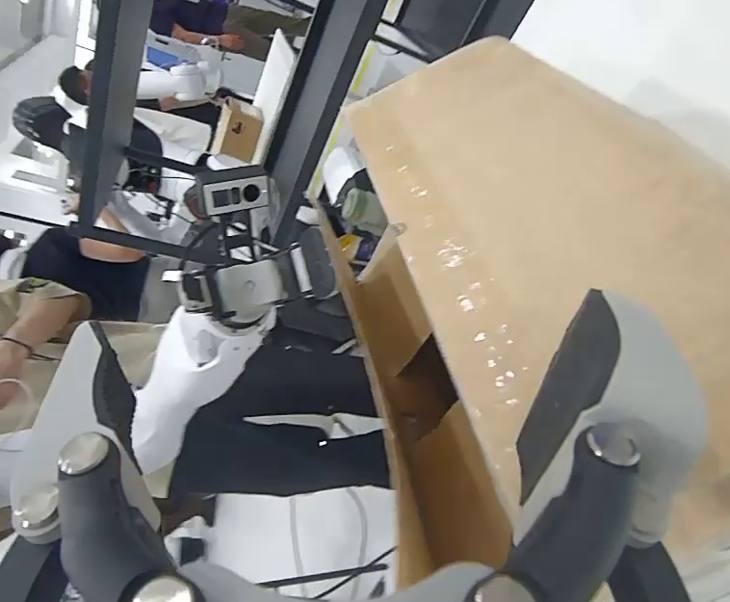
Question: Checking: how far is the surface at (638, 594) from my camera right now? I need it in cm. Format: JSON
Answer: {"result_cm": 7.4}

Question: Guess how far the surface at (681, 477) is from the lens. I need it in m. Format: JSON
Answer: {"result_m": 0.076}

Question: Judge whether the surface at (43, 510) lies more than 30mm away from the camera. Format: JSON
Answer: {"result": true}

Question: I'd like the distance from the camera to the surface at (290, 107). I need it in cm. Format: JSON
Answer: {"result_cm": 90.2}

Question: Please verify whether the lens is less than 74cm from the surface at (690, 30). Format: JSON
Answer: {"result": true}

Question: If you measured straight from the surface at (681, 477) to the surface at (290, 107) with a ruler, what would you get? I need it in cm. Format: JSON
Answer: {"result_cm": 94.1}

